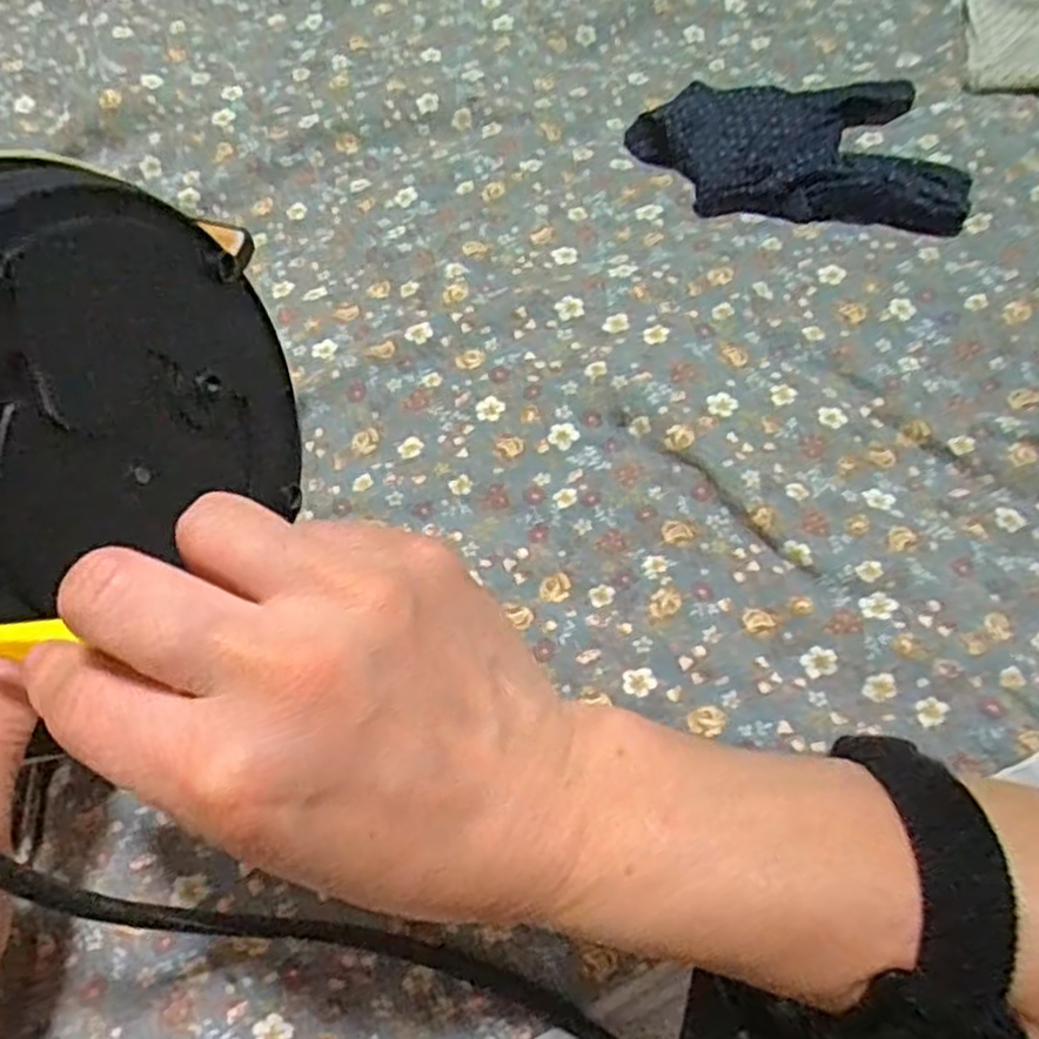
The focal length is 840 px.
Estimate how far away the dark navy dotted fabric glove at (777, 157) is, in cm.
41.2
